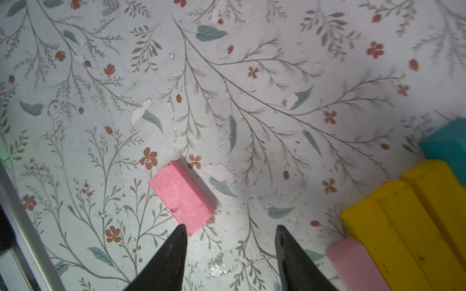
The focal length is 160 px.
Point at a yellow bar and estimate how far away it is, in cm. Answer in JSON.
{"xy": [366, 220], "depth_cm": 14.1}
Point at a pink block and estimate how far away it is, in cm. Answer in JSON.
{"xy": [180, 194], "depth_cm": 14.6}
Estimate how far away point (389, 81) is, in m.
0.16
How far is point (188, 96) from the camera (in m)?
0.17
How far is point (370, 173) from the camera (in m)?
0.16
